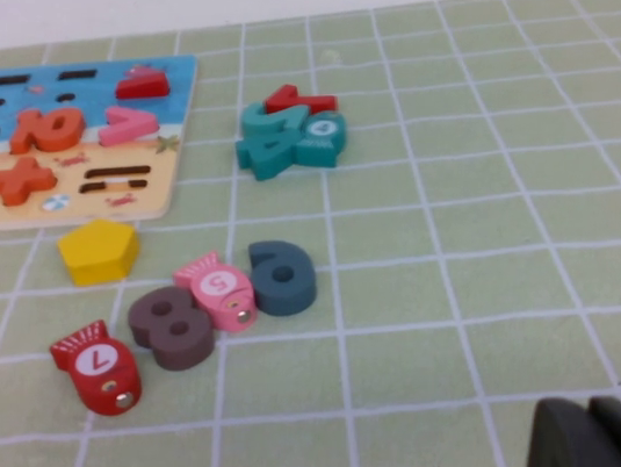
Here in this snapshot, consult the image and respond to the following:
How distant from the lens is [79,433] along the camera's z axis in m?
0.256

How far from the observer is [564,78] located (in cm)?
43.0

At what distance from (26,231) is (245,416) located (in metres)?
0.160

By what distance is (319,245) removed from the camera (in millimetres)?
328

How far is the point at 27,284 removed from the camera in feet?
1.044

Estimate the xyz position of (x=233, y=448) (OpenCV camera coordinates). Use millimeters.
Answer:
(-27, 77, 249)

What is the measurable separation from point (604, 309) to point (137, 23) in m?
0.382

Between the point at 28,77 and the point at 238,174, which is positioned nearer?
the point at 238,174

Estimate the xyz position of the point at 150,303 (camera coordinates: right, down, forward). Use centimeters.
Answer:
(-6.6, 2.9, 28.8)

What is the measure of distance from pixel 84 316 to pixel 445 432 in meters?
0.158

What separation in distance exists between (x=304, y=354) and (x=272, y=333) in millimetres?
18

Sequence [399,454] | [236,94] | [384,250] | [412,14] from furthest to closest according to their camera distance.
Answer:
[412,14], [236,94], [384,250], [399,454]

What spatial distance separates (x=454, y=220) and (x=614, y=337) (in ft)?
0.296

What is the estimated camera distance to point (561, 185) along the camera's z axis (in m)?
0.354

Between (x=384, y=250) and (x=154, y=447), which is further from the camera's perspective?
(x=384, y=250)

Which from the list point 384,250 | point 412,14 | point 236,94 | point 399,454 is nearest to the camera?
point 399,454

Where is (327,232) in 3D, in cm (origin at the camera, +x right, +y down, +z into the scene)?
(0.8, 0.0, 33.5)

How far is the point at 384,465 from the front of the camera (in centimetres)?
24.1

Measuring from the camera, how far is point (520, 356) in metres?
0.275

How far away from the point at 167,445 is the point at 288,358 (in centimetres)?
5.7

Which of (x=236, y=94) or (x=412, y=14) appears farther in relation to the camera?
(x=412, y=14)

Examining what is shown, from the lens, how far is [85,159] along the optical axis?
0.378 metres

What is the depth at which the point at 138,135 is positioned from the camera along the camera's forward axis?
391mm
